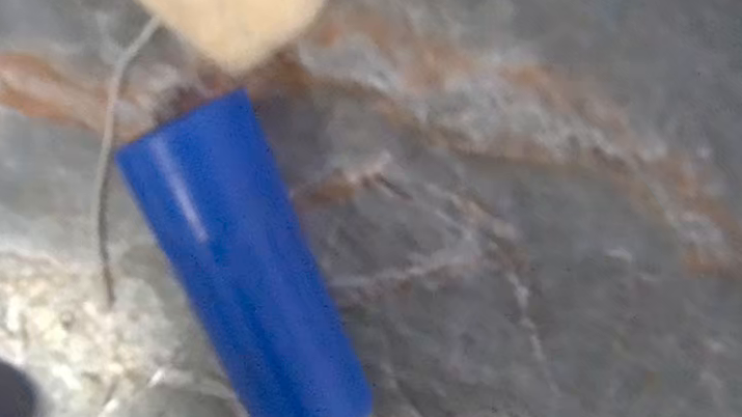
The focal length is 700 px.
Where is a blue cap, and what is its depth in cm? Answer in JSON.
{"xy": [199, 168], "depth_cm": 6.3}
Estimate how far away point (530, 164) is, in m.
0.075
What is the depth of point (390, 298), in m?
0.079
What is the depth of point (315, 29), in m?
0.071
